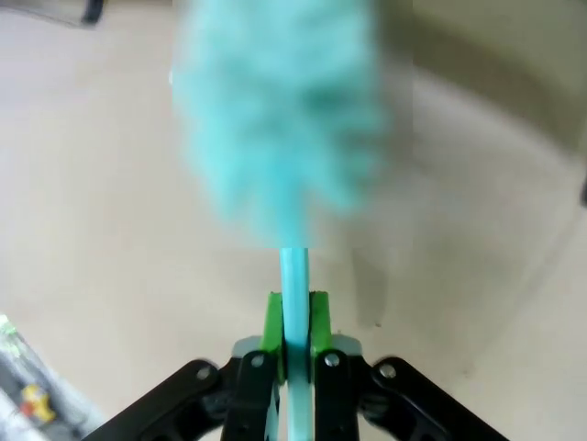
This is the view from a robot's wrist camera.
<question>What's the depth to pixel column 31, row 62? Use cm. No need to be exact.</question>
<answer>24 cm</answer>
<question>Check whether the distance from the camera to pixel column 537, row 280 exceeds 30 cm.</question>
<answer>no</answer>
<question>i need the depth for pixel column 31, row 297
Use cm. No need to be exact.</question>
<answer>31 cm</answer>
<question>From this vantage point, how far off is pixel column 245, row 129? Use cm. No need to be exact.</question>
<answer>11 cm</answer>
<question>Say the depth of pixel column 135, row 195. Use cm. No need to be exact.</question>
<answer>23 cm</answer>
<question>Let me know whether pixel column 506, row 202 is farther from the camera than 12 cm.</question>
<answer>yes</answer>
